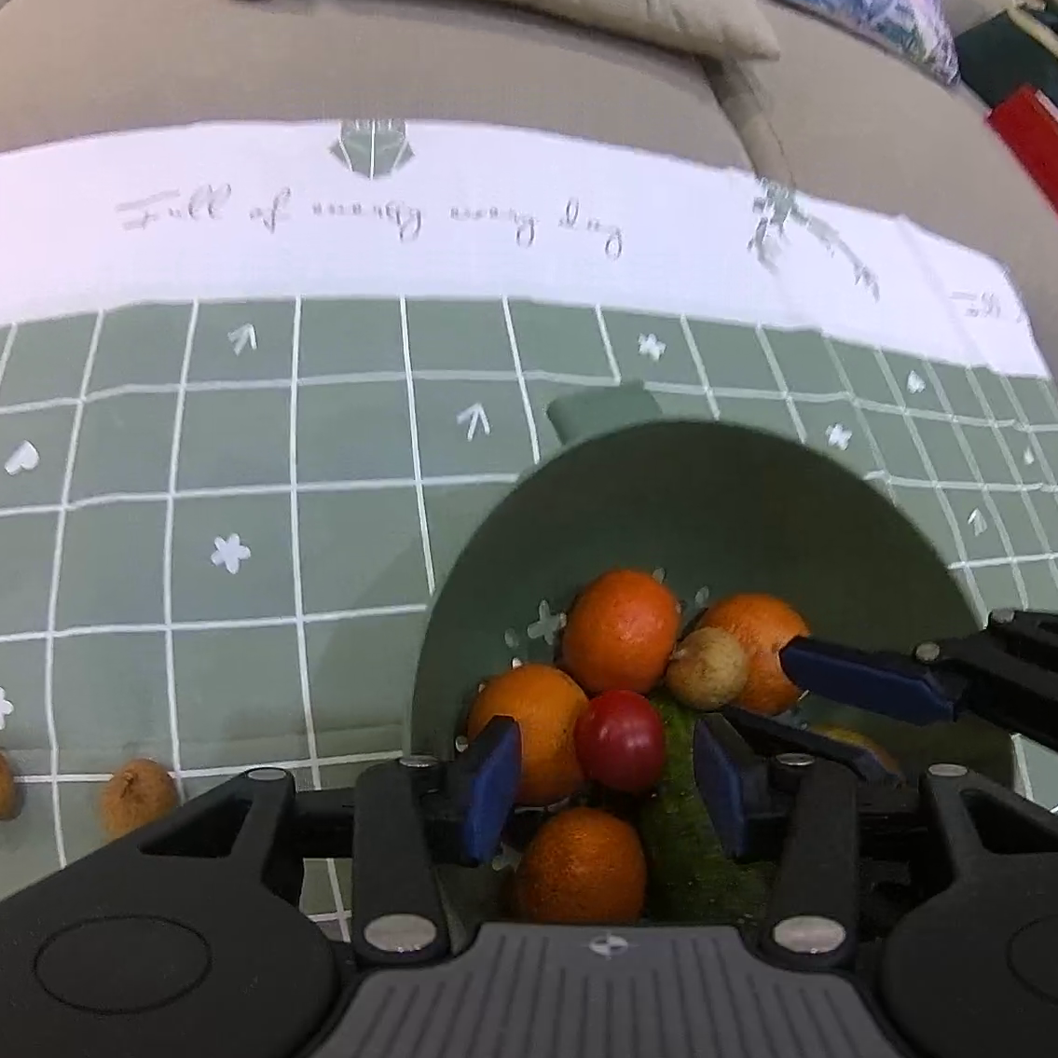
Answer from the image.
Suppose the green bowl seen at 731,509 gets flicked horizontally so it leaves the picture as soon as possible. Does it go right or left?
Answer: right
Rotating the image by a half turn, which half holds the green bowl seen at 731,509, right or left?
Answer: left
